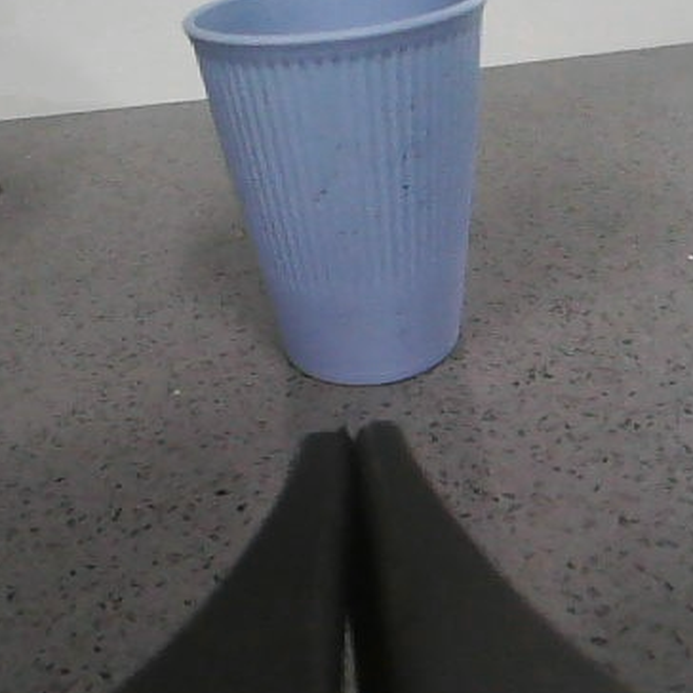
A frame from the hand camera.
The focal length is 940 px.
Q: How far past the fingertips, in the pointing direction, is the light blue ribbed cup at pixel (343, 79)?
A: 0.126 m
